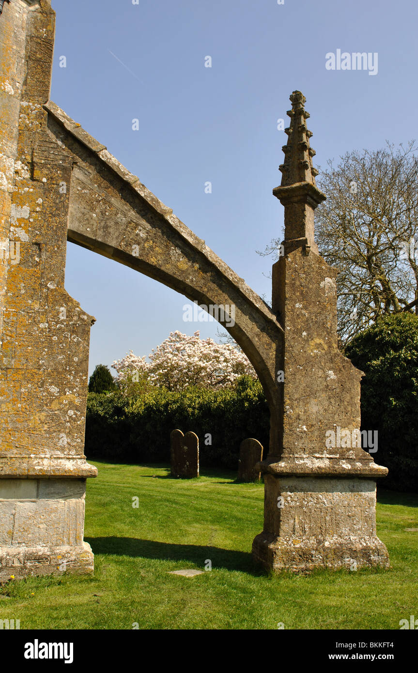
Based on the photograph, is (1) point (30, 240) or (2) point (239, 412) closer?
(1) point (30, 240)

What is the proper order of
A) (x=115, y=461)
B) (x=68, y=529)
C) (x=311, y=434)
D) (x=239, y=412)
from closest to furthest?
(x=68, y=529) → (x=311, y=434) → (x=239, y=412) → (x=115, y=461)

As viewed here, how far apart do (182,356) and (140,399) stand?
426cm

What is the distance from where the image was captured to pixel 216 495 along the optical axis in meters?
11.6

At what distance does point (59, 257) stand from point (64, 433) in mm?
1714

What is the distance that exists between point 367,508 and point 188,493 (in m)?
6.36

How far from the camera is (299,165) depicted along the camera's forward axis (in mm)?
6523

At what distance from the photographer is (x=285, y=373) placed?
6.02 m

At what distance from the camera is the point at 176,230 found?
19.1 feet

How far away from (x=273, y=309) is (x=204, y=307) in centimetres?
98

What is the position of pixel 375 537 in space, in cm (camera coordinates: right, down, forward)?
(187, 225, 599)

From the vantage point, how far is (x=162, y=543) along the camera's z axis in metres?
7.00

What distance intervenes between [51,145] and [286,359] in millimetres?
3369

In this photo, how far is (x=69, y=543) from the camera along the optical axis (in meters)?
4.99

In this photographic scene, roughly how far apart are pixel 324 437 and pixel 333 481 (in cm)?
49

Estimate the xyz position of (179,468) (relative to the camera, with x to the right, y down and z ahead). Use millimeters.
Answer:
(-809, 3616, 14617)

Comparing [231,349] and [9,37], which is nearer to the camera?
[9,37]

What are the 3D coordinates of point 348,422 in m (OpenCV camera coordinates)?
(1.60, 0.98, 6.09)

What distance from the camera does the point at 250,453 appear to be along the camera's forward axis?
44.4 feet

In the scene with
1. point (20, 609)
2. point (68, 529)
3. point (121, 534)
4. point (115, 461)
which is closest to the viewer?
point (20, 609)

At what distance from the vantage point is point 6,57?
5.25 m

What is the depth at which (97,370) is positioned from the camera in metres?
29.1
